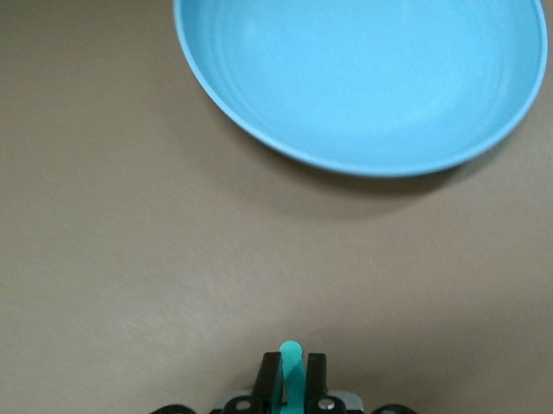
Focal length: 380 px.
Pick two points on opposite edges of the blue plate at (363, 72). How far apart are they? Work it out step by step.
Physical size ≈ 17.2 cm
Edges: (201, 84), (540, 84)
Size in pixels = 540 − 201 = 339 px
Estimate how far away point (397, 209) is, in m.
0.199
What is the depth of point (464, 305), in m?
0.188
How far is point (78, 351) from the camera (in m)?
0.165
